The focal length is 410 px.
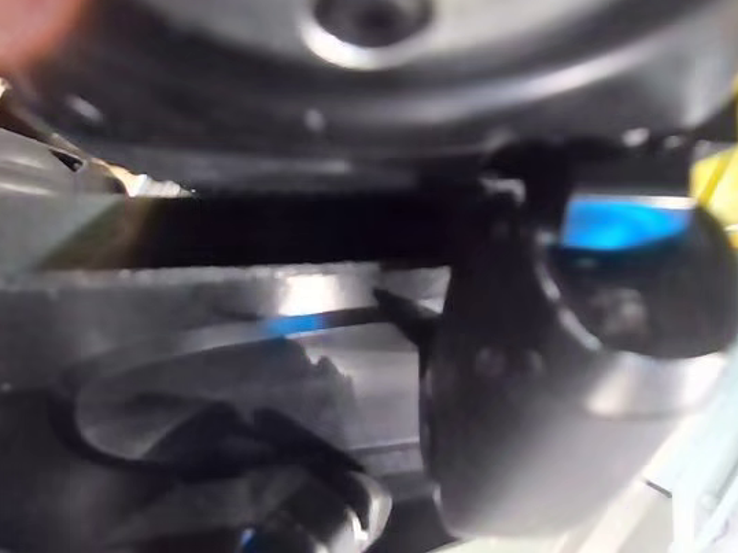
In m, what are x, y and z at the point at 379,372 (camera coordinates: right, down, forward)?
(0.002, 0.023, 0.096)

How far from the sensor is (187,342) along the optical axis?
0.082 meters

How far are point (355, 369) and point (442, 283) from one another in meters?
0.029

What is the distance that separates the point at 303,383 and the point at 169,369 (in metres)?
0.029

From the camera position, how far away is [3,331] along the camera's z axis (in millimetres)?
69

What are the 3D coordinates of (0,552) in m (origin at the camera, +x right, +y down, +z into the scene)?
(-0.081, 0.061, 0.085)

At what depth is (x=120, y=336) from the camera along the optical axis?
77 mm

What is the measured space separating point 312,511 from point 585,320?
0.267 ft

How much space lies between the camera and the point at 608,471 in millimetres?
55

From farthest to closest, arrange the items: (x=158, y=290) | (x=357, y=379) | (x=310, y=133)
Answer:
(x=357, y=379), (x=158, y=290), (x=310, y=133)

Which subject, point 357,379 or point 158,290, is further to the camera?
point 357,379

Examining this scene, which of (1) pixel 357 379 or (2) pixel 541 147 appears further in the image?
(1) pixel 357 379

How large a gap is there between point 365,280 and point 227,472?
6.3 centimetres

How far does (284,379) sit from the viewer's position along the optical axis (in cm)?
9.2

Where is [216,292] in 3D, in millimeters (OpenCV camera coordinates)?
(-29, 3, 76)

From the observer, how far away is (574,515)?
65mm

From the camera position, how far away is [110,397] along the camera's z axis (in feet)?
0.274

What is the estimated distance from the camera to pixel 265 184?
58 millimetres

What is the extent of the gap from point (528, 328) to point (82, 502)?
10.3 centimetres

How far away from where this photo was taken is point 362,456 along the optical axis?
112mm

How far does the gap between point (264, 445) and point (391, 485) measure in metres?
0.043

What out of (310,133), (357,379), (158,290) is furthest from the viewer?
(357,379)

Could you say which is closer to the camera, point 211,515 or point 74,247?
point 74,247
